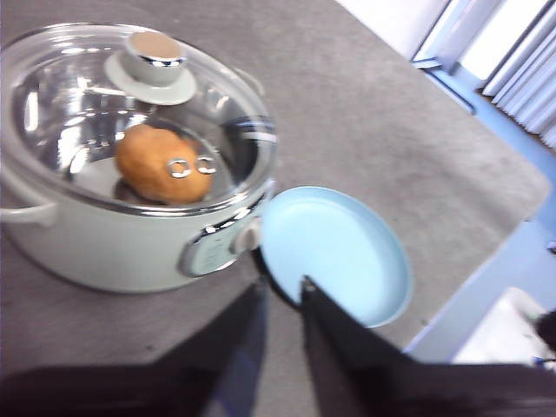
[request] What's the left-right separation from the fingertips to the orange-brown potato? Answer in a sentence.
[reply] The lateral shift required before the jaws line up with the orange-brown potato is 4.4 inches left.
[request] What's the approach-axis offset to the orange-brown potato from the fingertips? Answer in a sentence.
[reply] The approach depth from the fingertips to the orange-brown potato is about 9.2 inches.
